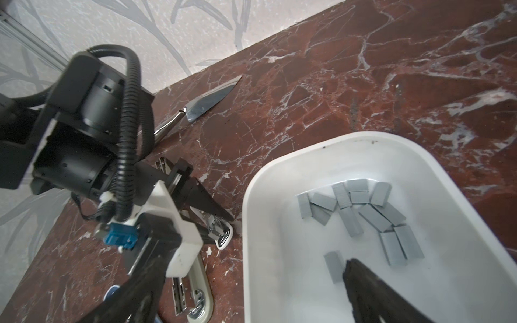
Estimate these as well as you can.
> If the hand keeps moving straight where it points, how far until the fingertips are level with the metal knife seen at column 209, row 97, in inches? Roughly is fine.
16 in
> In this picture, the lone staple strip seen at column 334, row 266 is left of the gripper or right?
right
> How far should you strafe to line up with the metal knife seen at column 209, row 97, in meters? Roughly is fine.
left 0.10 m
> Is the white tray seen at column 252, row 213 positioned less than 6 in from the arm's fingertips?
yes
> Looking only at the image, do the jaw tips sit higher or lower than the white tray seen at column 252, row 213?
lower
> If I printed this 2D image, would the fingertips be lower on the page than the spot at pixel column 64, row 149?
yes
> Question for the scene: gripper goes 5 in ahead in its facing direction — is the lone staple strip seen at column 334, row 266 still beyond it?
no
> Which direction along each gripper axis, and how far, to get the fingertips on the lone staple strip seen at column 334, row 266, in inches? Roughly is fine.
right 3 in, then down 3 in, then forward 2 in
